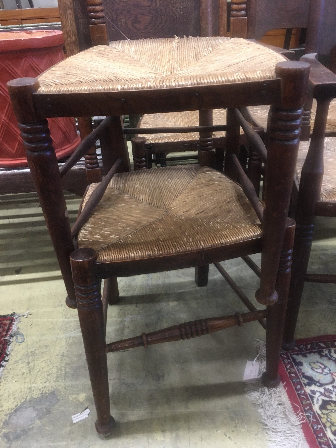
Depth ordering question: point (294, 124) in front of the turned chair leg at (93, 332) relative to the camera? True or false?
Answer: true
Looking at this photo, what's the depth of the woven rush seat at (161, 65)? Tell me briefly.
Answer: Depth: 103.0 cm.
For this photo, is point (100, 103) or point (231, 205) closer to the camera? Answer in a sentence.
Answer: I'd say point (100, 103).
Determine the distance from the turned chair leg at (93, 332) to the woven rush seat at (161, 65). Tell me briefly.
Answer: Estimated: 58.0 cm.
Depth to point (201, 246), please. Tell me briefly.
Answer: Approximately 101.8 cm.
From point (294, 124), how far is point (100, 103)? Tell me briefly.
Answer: Roughly 34.3 cm.
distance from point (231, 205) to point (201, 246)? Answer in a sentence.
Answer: The distance is about 17.3 cm.
